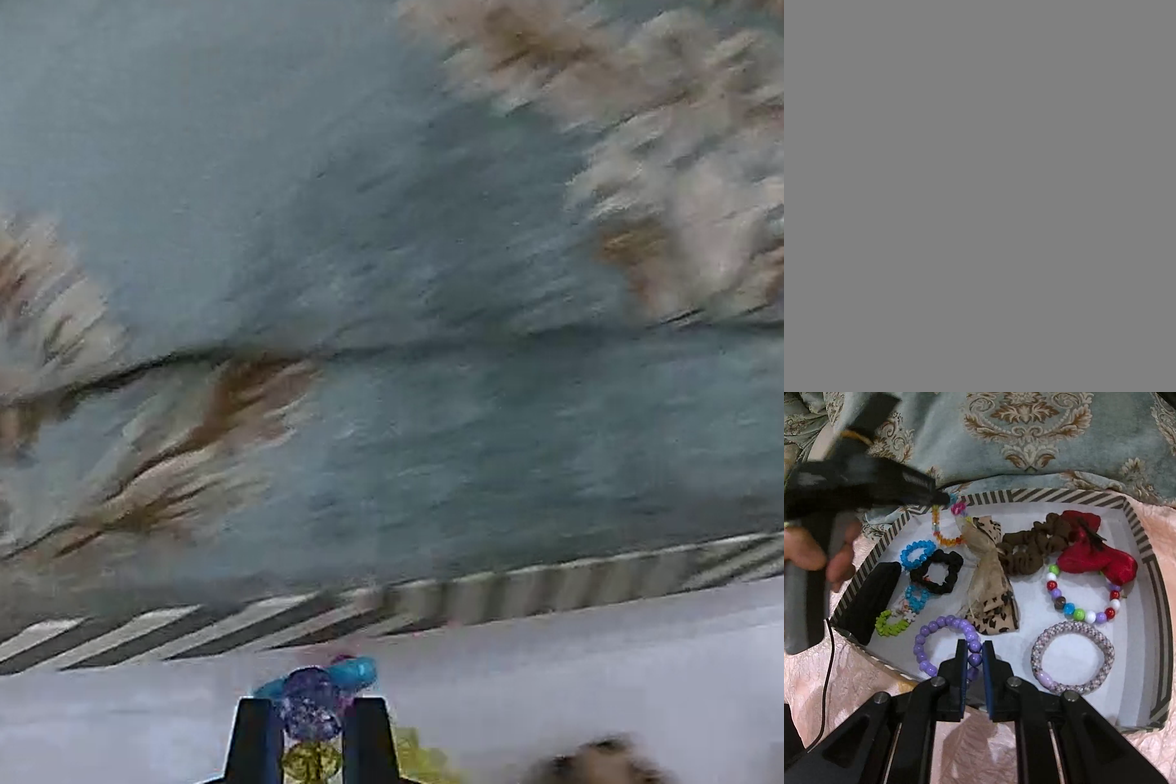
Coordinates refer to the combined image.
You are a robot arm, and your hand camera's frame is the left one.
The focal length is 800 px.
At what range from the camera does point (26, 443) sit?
0.575 feet

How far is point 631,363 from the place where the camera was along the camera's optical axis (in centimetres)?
19.7

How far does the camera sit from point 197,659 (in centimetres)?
16.0

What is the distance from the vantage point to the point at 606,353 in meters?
0.197

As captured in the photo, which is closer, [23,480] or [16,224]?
[16,224]

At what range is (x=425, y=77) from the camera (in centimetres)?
15.2

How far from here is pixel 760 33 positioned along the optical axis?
17.0 centimetres

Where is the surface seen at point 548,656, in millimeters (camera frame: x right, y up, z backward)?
(36, -58, -169)

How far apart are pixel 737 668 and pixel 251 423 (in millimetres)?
130

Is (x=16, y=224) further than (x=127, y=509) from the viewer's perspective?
No

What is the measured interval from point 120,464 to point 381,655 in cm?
7.4

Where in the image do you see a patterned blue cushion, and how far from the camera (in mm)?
(189,108), 146 mm

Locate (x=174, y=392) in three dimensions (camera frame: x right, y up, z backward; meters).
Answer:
(-0.050, 0.001, -0.179)

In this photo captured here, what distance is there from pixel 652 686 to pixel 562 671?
2.3cm

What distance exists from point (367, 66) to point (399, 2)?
0.60 inches

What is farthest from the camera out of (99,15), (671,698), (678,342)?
(678,342)

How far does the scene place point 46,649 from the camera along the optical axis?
0.457 ft

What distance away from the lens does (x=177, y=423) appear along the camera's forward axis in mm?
177
